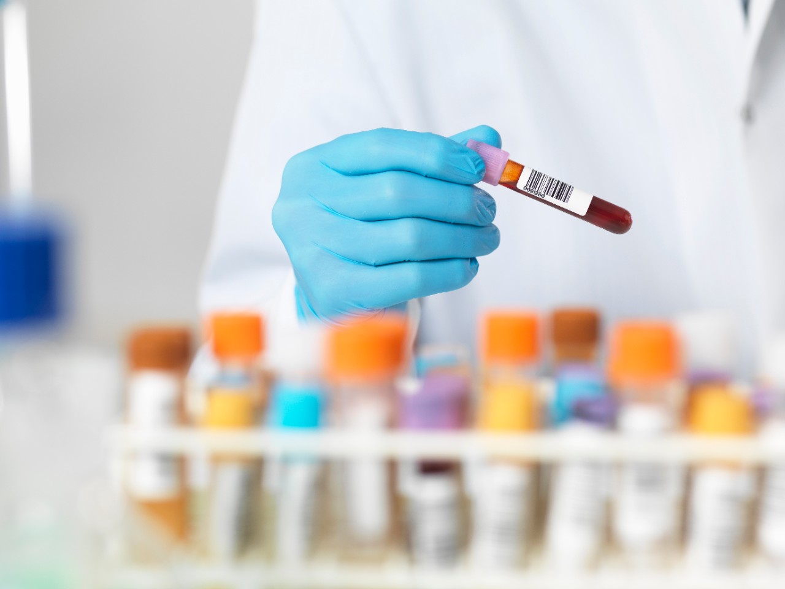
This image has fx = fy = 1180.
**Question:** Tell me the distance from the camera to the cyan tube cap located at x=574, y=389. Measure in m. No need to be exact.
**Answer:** 0.34

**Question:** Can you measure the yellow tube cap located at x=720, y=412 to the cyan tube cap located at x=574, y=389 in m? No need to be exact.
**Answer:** 0.04

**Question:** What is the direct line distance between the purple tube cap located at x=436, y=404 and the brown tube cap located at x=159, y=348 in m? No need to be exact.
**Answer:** 0.08

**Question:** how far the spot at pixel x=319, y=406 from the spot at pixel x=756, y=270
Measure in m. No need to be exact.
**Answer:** 0.20

